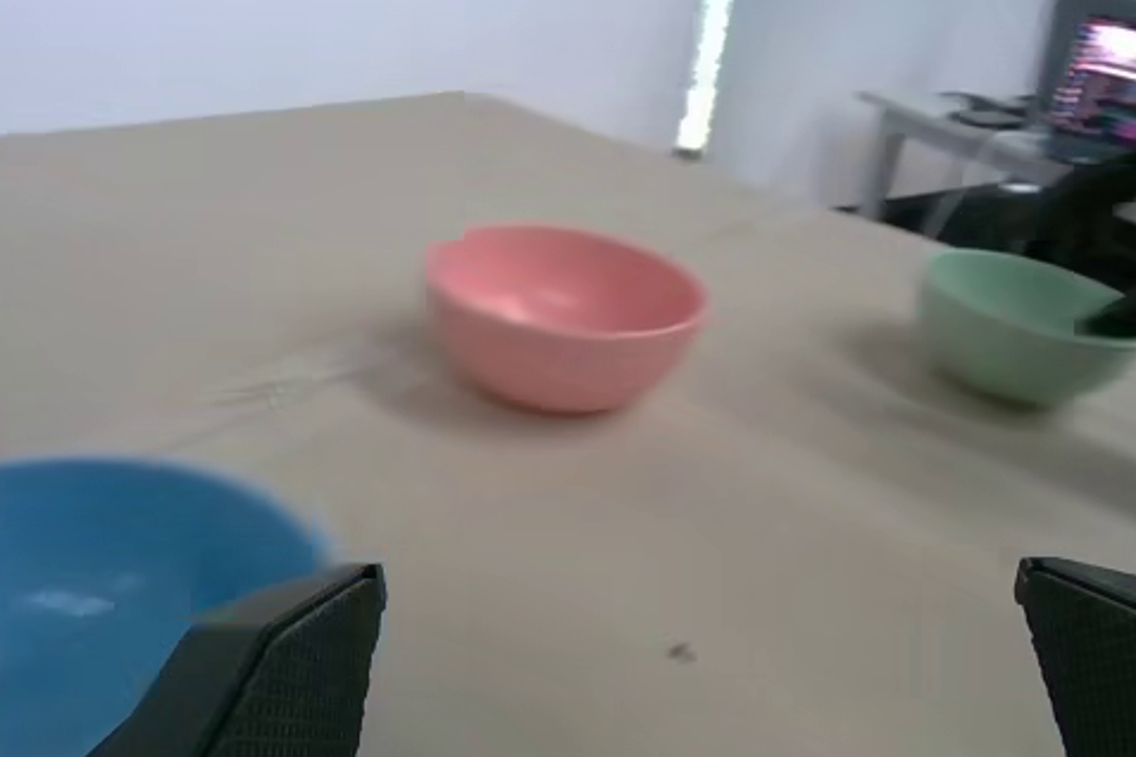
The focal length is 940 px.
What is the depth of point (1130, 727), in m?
0.08
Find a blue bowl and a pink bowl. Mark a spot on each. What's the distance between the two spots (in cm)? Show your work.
Blue bowl: at (27, 591), depth ≈ 26.7 cm
Pink bowl: at (603, 315), depth ≈ 48.6 cm
Gap across the image ≈ 20.5 cm
Depth gap = 48.6 - 26.7 = 21.9 cm
Total distance = sqrt(gap across the image^2 + depth gap^2) = sqrt(20.5^2 + 21.9^2) = 30.0 cm
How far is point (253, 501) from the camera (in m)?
0.27
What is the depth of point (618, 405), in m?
0.44
